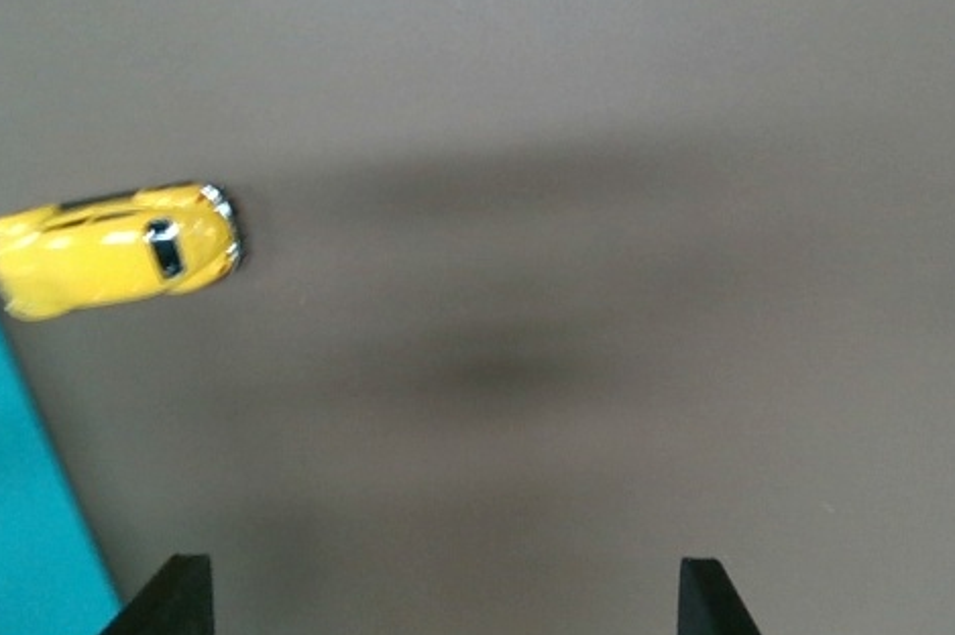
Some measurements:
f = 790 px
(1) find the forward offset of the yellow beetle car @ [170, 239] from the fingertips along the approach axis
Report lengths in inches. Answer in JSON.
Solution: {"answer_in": 6.8}
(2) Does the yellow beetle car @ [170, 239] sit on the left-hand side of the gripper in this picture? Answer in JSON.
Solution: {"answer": true}
